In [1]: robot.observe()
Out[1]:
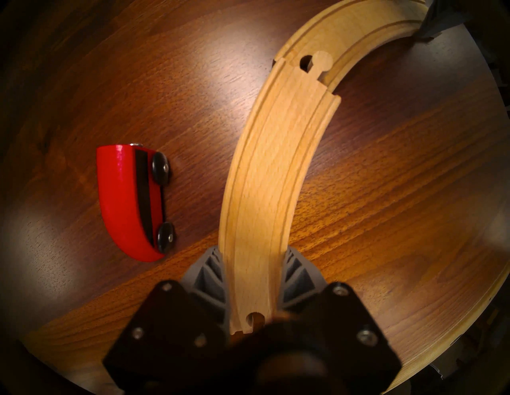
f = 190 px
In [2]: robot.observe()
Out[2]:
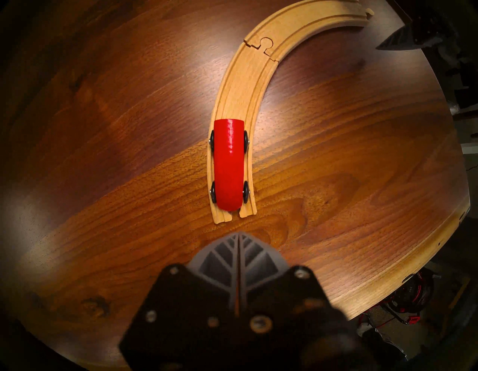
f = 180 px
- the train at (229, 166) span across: 2.4 centimeters
